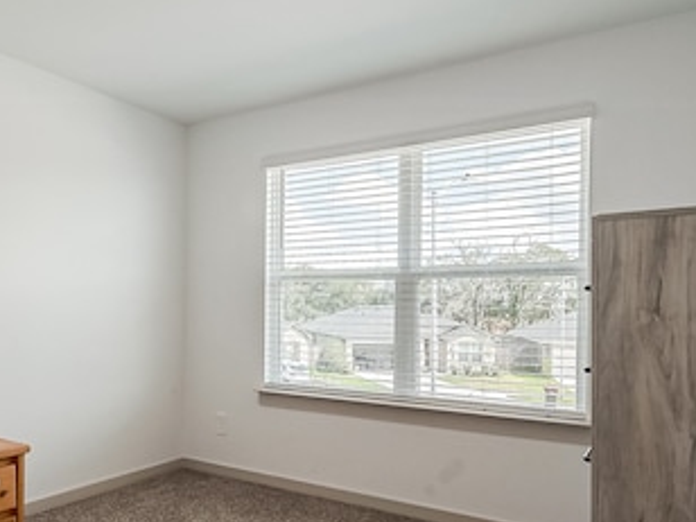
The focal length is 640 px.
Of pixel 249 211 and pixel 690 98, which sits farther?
pixel 249 211

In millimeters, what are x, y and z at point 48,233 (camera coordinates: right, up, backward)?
(-1735, 157, -3464)

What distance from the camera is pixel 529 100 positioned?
137 inches

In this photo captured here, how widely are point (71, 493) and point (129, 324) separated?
3.59ft

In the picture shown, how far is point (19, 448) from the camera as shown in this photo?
8.45ft

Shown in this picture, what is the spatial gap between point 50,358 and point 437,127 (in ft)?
8.37

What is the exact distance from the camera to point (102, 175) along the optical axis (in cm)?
386

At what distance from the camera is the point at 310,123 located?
412 cm

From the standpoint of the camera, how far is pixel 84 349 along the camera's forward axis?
3.69m

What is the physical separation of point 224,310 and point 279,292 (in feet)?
1.38

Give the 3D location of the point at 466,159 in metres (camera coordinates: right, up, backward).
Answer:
(0.61, 0.56, -3.68)

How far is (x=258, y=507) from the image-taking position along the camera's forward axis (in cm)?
367

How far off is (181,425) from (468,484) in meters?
2.02

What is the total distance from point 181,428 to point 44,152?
215cm

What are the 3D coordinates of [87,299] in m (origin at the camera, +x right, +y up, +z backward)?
(-1.61, -0.24, -3.72)

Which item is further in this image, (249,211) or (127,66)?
(249,211)

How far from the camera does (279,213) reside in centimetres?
428

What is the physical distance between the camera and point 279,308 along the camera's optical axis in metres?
4.25

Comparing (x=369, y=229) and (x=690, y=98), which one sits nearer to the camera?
(x=690, y=98)

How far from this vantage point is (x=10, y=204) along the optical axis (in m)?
3.23

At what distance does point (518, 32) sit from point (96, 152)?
247 cm
